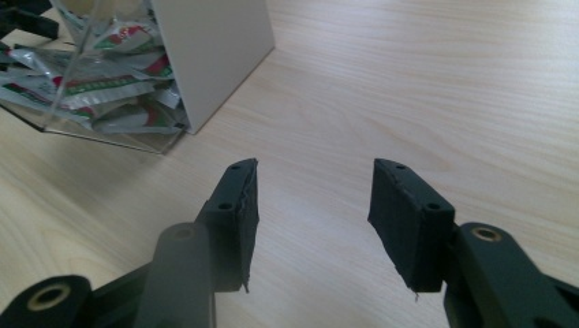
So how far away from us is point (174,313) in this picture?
48 millimetres.
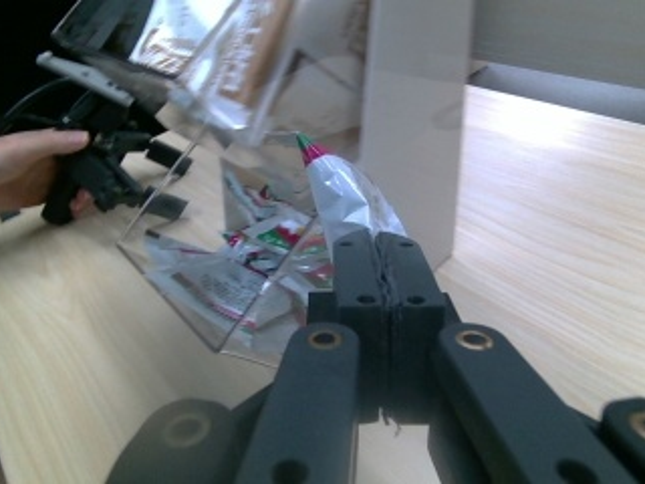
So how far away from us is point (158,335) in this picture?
326 millimetres.
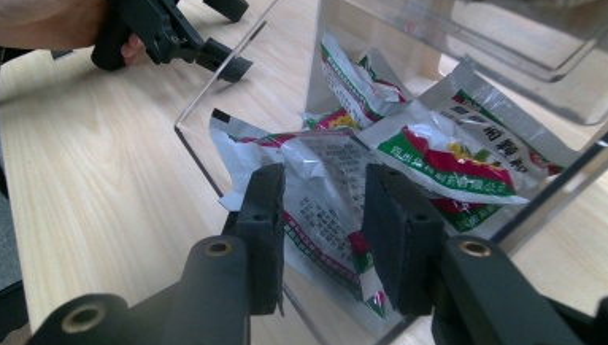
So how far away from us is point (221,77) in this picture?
284 millimetres.
